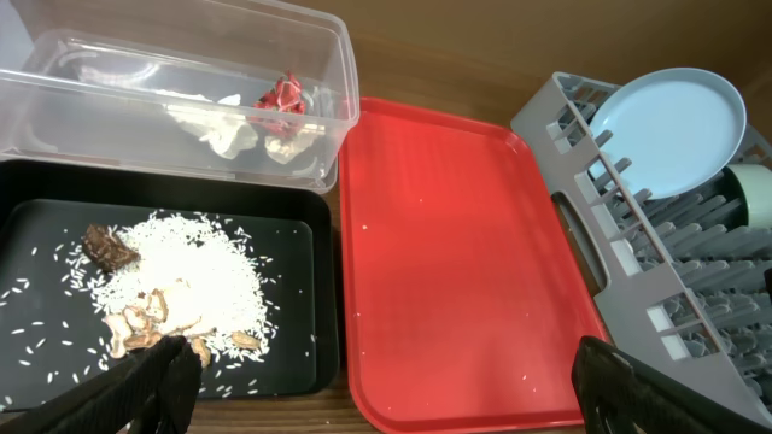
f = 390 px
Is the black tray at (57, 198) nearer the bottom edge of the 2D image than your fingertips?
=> No.
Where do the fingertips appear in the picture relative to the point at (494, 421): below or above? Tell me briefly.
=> The fingertips appear above the point at (494, 421) in the picture.
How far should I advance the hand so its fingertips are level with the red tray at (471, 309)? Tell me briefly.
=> 25.7 cm from the fingertips.
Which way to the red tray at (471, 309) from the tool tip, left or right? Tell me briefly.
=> Right, that's it.
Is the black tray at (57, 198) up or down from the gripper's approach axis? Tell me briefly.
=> Move down.
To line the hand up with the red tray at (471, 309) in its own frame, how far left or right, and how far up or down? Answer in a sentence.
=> It's 8.8 cm to the right and 19.5 cm down in the gripper's frame.
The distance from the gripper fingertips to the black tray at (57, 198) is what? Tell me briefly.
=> Estimated at 36.8 cm.
